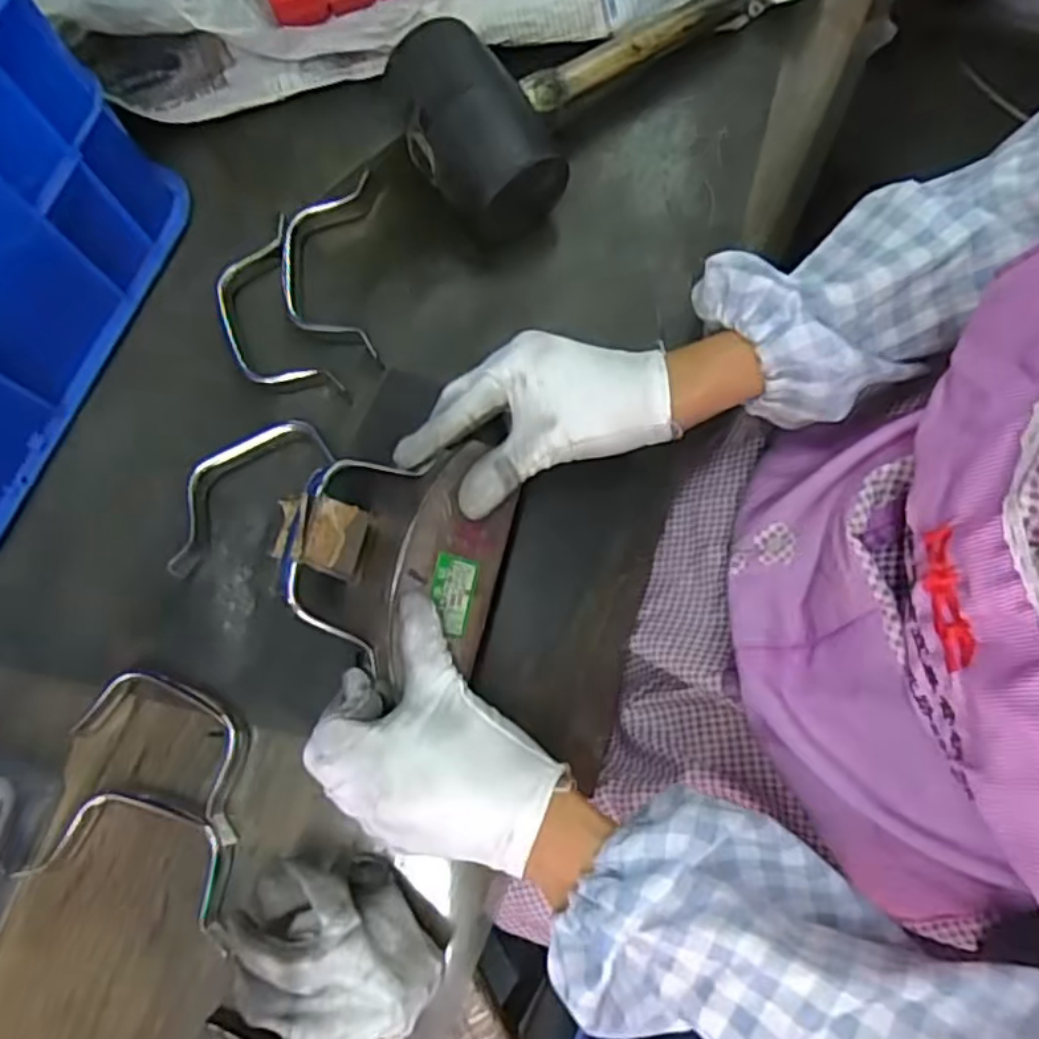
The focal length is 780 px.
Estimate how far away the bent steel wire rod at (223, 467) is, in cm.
45.3
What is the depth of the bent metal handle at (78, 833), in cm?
40.6
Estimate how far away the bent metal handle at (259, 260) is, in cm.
47.1
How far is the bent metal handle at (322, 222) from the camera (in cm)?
48.2
